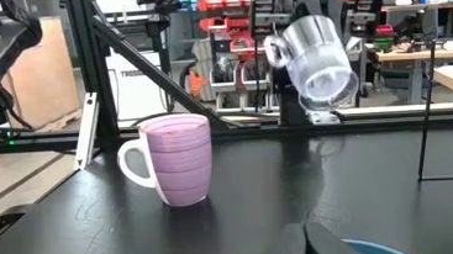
Operator: After a pan to centre the mug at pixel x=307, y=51 that stops halfway, on which side of centre does the mug remain, left or right?
A: left
B: right
Robot: B
Operator: Rotate the picture 90 degrees anticlockwise: which edge, bottom or top, is the mug now closer to?
A: bottom
B: top
Robot: B
